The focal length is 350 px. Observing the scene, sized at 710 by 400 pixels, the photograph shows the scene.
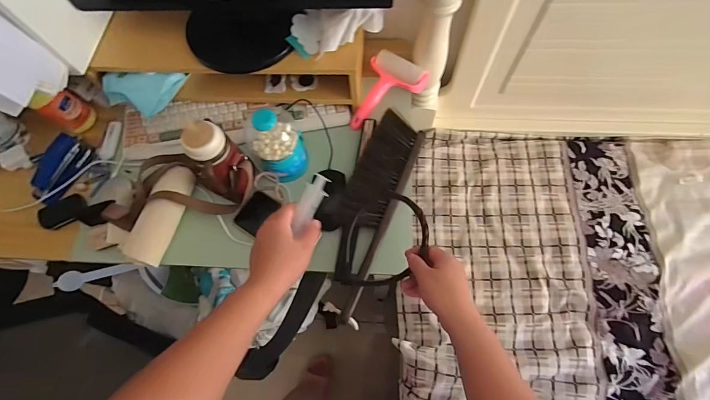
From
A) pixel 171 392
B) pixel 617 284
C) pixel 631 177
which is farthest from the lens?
pixel 631 177

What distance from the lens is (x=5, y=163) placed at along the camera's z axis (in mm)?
662

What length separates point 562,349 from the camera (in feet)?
2.316

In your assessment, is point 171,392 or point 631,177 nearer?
point 171,392

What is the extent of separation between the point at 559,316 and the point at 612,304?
11.0 centimetres

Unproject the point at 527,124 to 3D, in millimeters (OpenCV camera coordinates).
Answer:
(424, -187, 860)

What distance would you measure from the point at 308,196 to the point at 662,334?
0.794 m

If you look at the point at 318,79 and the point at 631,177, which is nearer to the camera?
the point at 318,79

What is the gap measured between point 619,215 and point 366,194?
61.7cm

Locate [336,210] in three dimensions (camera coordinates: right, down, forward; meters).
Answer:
(-0.031, 0.018, 0.586)

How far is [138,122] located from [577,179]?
3.178 feet

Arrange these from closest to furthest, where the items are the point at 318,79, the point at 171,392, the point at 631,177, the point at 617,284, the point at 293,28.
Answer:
the point at 171,392 → the point at 293,28 → the point at 318,79 → the point at 617,284 → the point at 631,177

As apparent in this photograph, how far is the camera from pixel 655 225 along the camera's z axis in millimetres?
781

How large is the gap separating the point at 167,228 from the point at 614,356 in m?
0.886

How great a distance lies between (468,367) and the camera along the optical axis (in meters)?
0.359

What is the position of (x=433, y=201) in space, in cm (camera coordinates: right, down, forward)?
(18.5, 0.4, 82.1)

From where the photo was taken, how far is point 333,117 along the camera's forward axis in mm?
663

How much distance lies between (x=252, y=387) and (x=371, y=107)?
974mm

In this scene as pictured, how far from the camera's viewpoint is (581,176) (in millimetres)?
836

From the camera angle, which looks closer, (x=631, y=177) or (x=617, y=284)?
(x=617, y=284)

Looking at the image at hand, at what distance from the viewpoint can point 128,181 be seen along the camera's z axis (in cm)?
62.7

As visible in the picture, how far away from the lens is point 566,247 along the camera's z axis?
0.770 metres

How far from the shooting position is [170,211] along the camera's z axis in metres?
0.606
